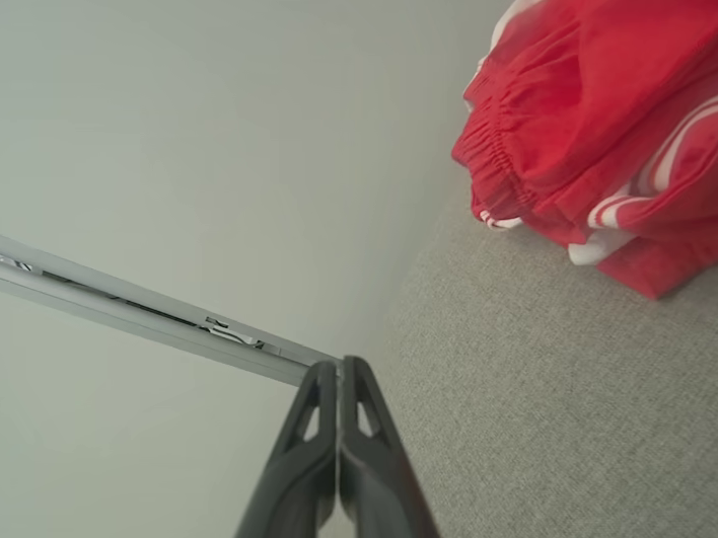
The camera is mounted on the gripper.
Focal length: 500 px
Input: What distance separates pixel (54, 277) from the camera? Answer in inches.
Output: 27.5
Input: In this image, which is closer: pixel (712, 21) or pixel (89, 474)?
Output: pixel (712, 21)
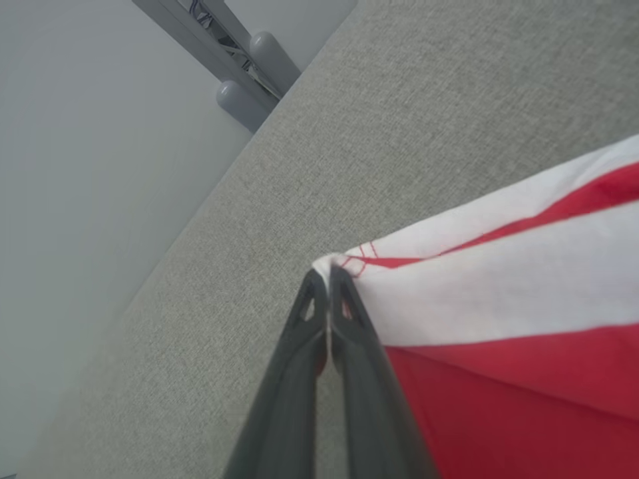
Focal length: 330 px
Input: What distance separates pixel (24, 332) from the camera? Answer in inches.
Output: 16.5
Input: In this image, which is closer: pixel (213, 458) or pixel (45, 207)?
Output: pixel (213, 458)
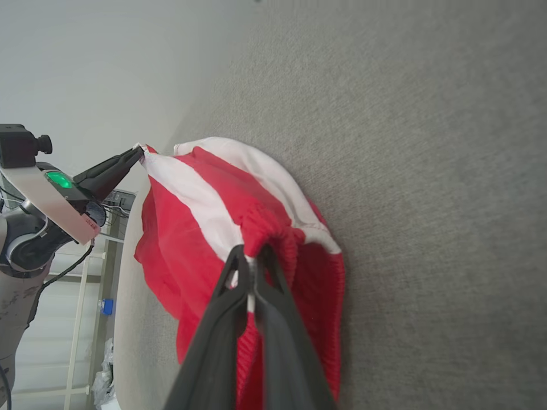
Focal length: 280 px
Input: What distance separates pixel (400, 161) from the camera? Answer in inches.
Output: 5.8
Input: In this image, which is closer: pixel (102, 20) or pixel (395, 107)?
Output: pixel (395, 107)
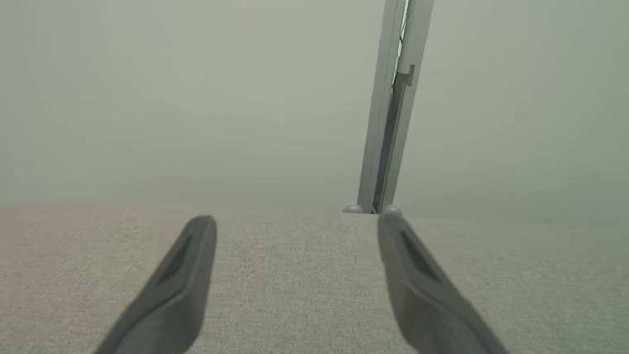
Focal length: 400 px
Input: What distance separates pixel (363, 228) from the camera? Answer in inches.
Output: 17.3
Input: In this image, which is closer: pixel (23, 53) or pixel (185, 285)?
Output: pixel (185, 285)
